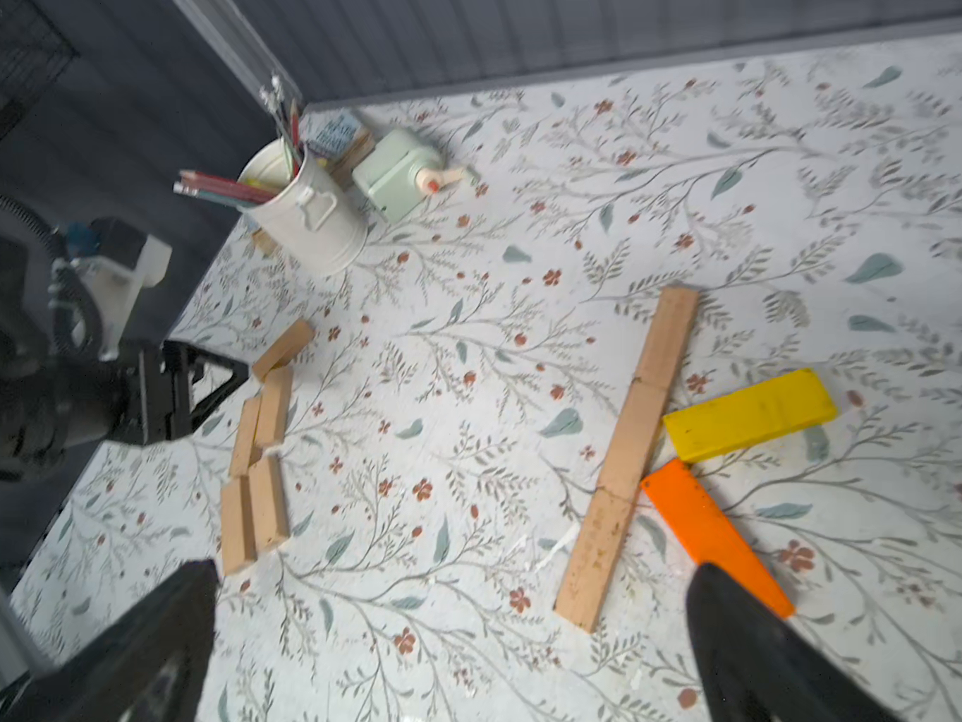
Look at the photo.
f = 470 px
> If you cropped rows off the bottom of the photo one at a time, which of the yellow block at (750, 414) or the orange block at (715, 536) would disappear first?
The orange block.
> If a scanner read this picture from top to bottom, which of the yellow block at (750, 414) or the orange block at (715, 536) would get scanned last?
The orange block.
